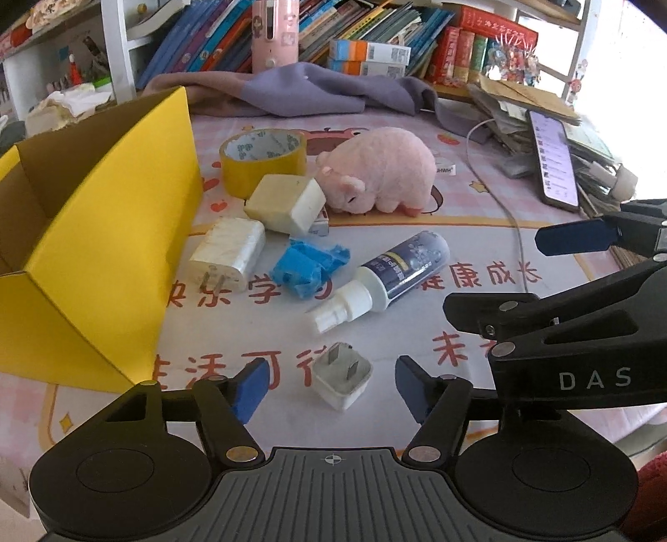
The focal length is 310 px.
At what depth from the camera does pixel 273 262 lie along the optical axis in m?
0.234

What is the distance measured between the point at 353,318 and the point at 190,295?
0.119 meters

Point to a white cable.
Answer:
[491, 191]

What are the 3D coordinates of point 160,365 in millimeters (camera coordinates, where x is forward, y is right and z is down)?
(173, -112, 50)

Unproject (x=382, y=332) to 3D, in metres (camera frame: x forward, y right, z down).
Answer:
(0.202, 0.031, 0.030)

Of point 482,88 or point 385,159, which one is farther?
point 482,88

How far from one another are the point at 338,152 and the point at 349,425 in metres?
0.201

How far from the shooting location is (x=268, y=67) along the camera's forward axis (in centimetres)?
42.6

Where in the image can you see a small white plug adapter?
[342,381]

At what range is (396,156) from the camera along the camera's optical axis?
23.1 centimetres

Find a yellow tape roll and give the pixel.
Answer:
[262,160]

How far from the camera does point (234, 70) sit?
48.4 centimetres

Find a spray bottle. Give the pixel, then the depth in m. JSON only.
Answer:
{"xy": [387, 273], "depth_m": 0.192}

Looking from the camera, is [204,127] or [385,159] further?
[204,127]

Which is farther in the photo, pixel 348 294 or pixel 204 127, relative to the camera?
pixel 204 127

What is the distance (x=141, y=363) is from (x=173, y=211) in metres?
0.119

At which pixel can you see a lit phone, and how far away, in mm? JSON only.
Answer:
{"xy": [554, 159], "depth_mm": 333}

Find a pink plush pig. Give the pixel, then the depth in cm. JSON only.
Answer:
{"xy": [382, 170], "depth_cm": 23.3}

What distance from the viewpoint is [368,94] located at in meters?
0.434

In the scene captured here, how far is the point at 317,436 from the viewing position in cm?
15.7

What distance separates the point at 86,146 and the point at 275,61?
35.3 cm

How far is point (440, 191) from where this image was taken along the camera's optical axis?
1.037 ft

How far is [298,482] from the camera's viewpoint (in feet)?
0.170
